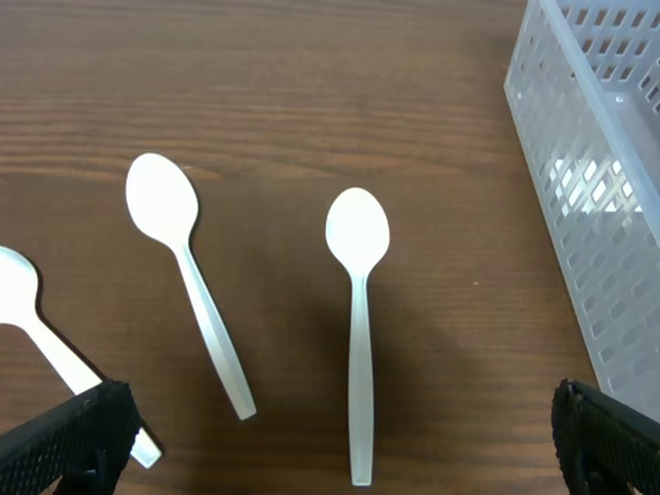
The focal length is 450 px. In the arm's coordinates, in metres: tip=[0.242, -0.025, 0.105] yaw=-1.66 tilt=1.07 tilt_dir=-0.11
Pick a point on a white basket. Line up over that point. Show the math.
White basket: at (640, 87)
Going straight down, the gripper lands at: (322, 484)
Gap right in the image ≈ 0.236 m
Gap up in the image ≈ 0.273 m
Image right, in the arm's axes = (cos(yaw), sin(yaw)) = (cos(-1.66), sin(-1.66)) = (-0.089, -0.996)
Image up, in the arm's axes = (-sin(yaw), cos(yaw)) = (0.996, -0.089)
Move = gap right × image right + gap up × image up = 0.236 × (-0.089, -0.996) + 0.273 × (0.996, -0.089) = (0.251, -0.259) m
New position = tip + move = (0.242, -0.025) + (0.251, -0.259) = (0.493, -0.284) m
Distance to move = √(0.251² + (-0.259)²) = 0.361 m
Already lined up (within 0.02 m)? 0.361 ≥ 0.02, so no
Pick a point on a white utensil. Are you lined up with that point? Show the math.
White utensil: at (162, 200)
Going straight down, the gripper lands at: (322, 484)
Gap right in the image ≈ -0.100 m
Gap up in the image ≈ 0.148 m
Image right, in the arm's axes = (cos(yaw), sin(yaw)) = (cos(-1.66), sin(-1.66)) = (-0.089, -0.996)
Image up, in the arm's axes = (-sin(yaw), cos(yaw)) = (0.996, -0.089)
Move = gap right × image right + gap up × image up = -0.100 × (-0.089, -0.996) + 0.148 × (0.996, -0.089) = (0.156, 0.086) m
New position = tip + move = (0.242, -0.025) + (0.156, 0.086) = (0.398, 0.061) m
Distance to move = √(0.156² + 0.086²) = 0.178 m
Lined up (within 0.02 m)? 0.178 ≥ 0.02, so no
